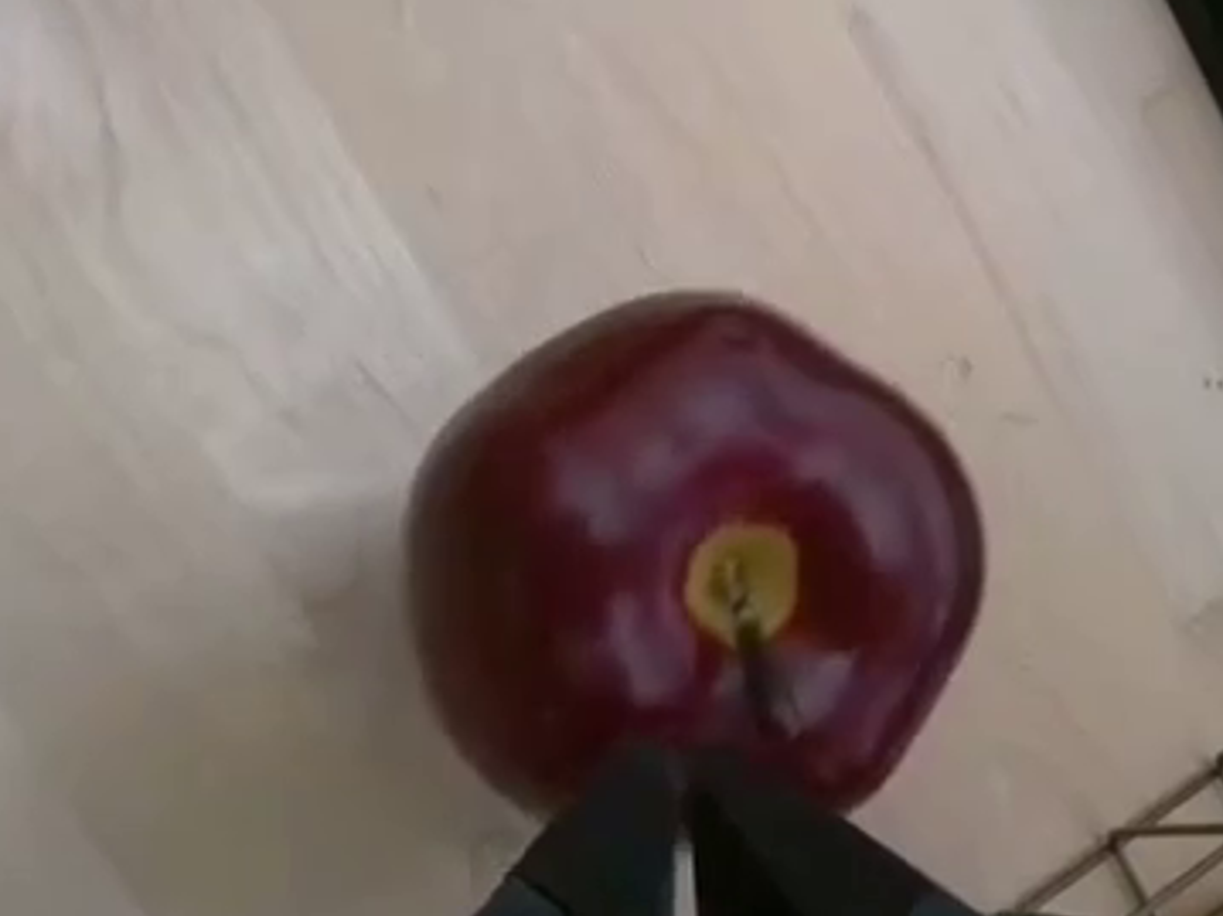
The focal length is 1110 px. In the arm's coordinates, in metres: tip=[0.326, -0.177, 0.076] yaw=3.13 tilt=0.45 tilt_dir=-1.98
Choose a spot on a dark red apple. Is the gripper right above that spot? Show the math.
Dark red apple: at (696, 519)
Spot straight below the gripper: (560, 724)
Offset right in the picture ≈ 0.002 m
Offset up in the picture ≈ 0.027 m
Picture right, in the arm's axes = (cos(yaw), sin(yaw)) = (cos(3.13), sin(3.13)) = (-1.000, 0.012)
Picture up, in the arm's axes = (-sin(yaw), cos(yaw)) = (-0.012, -1.000)
Move = offset right * picture right + offset up * picture up = 0.002 * (-1.000, 0.012) + 0.027 * (-0.012, -1.000) = (-0.002, -0.027) m
Goal = tip + move = (0.326, -0.177) + (-0.002, -0.027) = (0.324, -0.204) m
Length of the move = sqrt((-0.002)^2 + (-0.027)^2) = 0.027 m
Lined up (within 0.02 m)? 0.027 >= 0.02, so no
